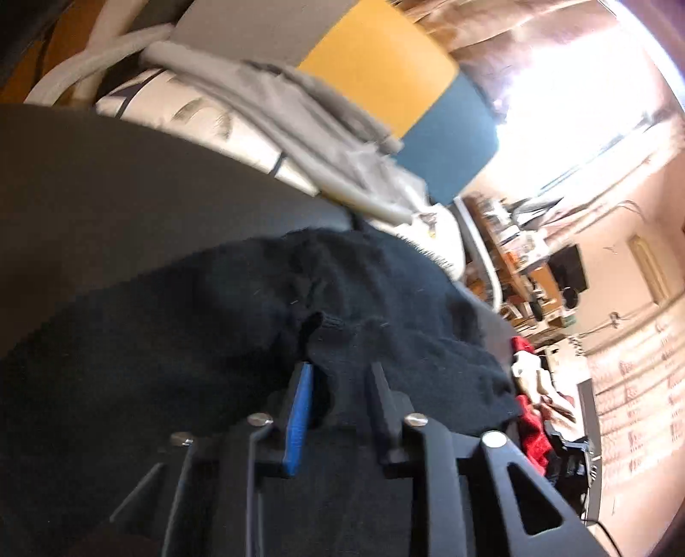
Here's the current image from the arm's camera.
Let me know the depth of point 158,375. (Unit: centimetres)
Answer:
10.1 centimetres.
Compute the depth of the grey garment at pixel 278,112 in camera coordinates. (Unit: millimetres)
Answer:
406 millimetres.
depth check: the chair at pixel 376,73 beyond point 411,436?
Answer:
Yes.
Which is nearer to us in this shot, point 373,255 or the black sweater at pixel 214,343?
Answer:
The black sweater at pixel 214,343.
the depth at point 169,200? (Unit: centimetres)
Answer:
15.2 centimetres.
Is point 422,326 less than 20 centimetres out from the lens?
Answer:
No.
